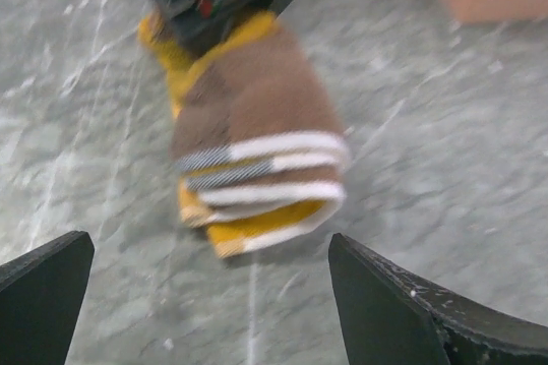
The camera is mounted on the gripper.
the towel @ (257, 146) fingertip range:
0.046 metres
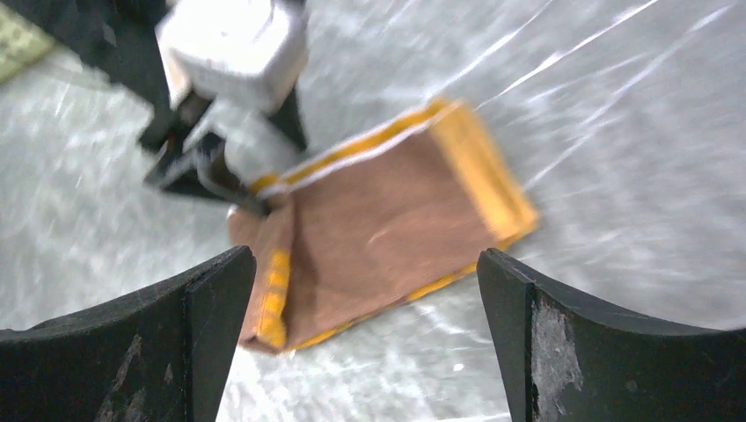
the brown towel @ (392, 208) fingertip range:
0.132 metres
